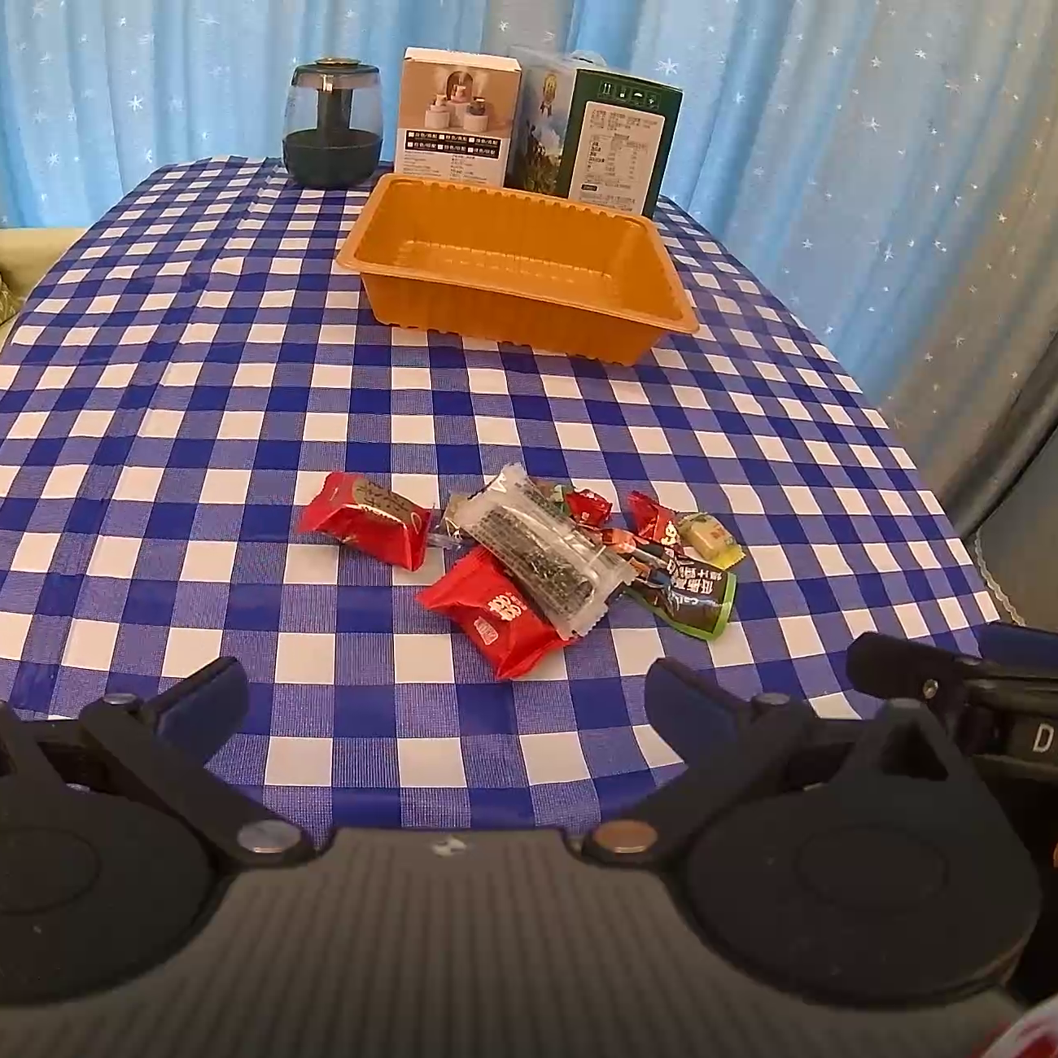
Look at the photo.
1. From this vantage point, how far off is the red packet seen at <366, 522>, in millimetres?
303mm
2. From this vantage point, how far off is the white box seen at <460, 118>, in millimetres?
588mm
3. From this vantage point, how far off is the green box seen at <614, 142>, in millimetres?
545mm
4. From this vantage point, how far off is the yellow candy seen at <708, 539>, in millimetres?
340mm
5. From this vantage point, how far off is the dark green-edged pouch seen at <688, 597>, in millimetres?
305mm
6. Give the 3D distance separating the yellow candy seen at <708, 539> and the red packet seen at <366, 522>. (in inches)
7.9in
